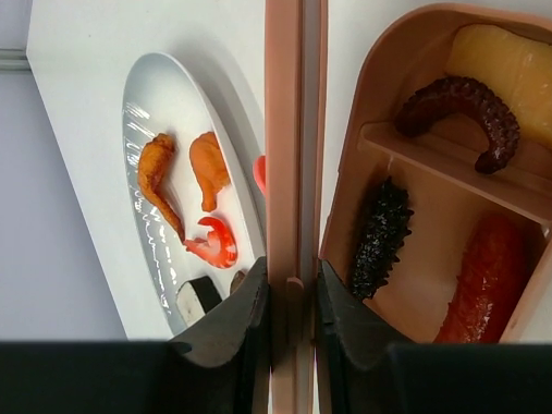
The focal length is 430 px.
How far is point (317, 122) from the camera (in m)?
0.11
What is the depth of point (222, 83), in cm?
34.2
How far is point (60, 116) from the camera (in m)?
0.68
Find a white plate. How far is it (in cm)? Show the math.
Position in the image: (163, 98)
Edge pixels: (160, 53), (209, 276)
Span in pixels = sqrt((209 - 160)**2 + (276 - 53)**2) = 228 px
Physical span ~ 20.2 cm
Distance = focal length * physical span / span in pixels = 430 * 20.2 / 228 = 38.1 cm
